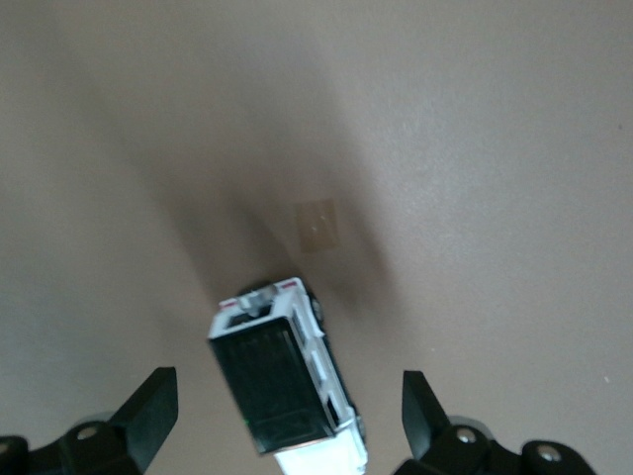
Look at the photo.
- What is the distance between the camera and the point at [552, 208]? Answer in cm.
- Around 20.7 cm.
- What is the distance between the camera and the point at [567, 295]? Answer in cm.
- Around 21.6 cm.
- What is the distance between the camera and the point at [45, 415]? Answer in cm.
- Around 24.9 cm.
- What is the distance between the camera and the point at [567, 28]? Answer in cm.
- Around 19.0 cm.
